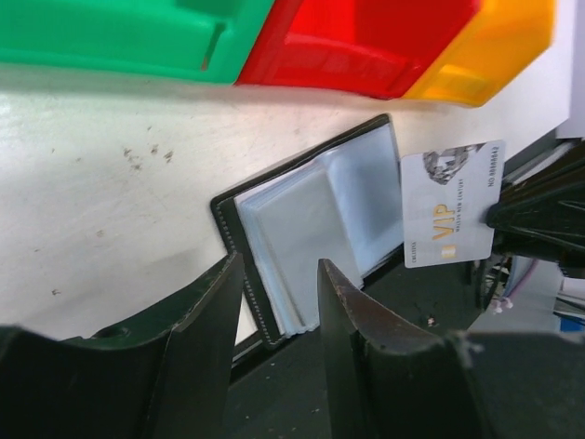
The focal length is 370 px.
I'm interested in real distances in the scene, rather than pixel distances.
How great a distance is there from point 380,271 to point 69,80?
0.25 metres

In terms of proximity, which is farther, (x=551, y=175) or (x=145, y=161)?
(x=551, y=175)

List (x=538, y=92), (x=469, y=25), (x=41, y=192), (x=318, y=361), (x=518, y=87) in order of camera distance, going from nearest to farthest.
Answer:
(x=41, y=192) → (x=469, y=25) → (x=318, y=361) → (x=518, y=87) → (x=538, y=92)

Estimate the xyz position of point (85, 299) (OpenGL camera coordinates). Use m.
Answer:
(-0.089, -0.035, -0.156)

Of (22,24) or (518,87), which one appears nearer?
(22,24)

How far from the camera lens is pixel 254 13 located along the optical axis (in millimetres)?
130

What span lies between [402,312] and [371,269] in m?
0.06

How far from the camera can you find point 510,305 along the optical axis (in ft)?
1.59

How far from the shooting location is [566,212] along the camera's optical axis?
0.20 metres

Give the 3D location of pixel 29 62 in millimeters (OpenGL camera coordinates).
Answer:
(-80, 47, -109)

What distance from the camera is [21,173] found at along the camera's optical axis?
0.14m

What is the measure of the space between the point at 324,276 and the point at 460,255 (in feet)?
0.48

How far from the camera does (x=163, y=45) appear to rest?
126mm

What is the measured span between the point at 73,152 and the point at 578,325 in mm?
904

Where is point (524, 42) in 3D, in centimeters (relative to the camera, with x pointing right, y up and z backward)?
(17.1, 13.1, -26.9)

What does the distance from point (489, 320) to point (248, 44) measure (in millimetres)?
471

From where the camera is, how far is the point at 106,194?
0.513ft

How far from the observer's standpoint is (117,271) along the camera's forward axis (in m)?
0.16

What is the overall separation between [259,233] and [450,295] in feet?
0.87

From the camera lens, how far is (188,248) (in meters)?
0.18

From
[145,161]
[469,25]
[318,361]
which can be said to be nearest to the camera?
[145,161]

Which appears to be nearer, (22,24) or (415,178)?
(22,24)

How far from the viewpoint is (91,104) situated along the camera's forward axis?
148 millimetres
